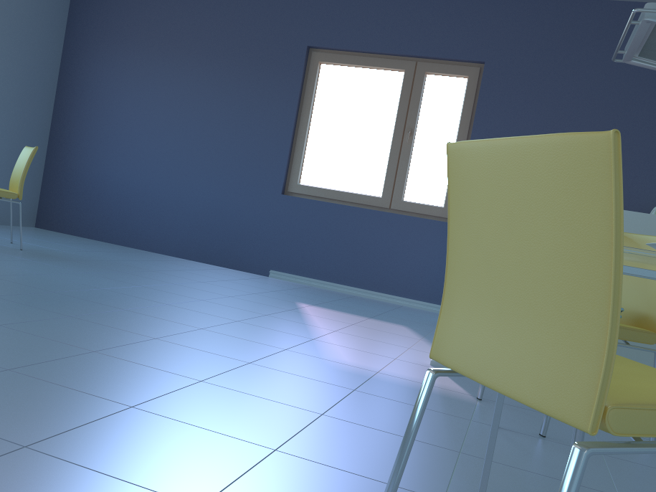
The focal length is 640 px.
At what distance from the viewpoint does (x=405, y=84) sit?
16.9 feet

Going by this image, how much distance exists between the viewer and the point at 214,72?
562 centimetres

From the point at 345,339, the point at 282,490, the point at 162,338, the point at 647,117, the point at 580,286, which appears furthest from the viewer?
the point at 647,117

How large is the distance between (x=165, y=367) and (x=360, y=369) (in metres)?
0.80

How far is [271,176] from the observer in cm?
544

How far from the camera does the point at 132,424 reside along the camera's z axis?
1.45m

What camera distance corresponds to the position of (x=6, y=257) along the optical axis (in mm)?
3755

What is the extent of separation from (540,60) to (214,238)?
3.02 metres

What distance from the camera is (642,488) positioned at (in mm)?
1650

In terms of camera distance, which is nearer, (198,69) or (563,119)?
(563,119)

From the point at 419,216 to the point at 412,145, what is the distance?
1.91 feet

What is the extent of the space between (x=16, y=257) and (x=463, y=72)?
137 inches

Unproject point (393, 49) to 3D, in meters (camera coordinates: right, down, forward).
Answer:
(0.52, -1.58, 5.15)

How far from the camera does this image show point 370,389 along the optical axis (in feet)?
7.10

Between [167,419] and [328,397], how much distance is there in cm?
59

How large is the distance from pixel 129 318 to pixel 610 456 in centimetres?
186

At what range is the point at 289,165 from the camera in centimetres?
546

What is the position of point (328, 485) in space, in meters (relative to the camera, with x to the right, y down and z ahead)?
(0.00, 0.49, 1.31)

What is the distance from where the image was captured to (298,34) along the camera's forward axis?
5.39 metres

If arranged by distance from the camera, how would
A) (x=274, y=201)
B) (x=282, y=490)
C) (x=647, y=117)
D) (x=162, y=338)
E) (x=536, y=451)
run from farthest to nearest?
(x=274, y=201), (x=647, y=117), (x=162, y=338), (x=536, y=451), (x=282, y=490)

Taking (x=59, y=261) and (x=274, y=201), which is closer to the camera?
(x=59, y=261)

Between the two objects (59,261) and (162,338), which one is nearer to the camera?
(162,338)

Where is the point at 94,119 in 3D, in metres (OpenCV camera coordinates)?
(-2.20, -1.19, 5.98)
